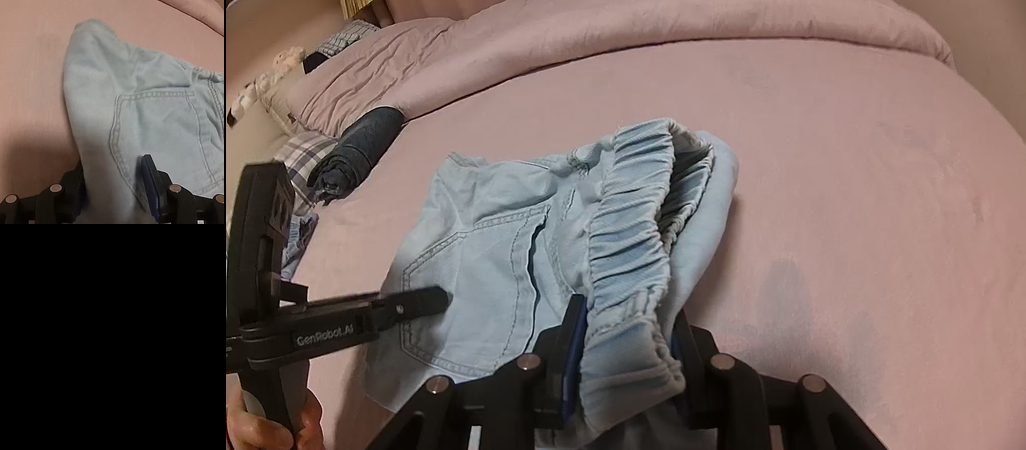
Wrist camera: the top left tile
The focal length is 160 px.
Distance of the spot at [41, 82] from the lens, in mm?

141 millimetres

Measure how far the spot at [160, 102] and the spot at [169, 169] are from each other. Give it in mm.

62 millimetres

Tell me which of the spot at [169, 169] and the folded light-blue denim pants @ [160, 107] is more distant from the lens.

the folded light-blue denim pants @ [160, 107]

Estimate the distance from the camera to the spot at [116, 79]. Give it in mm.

139 millimetres

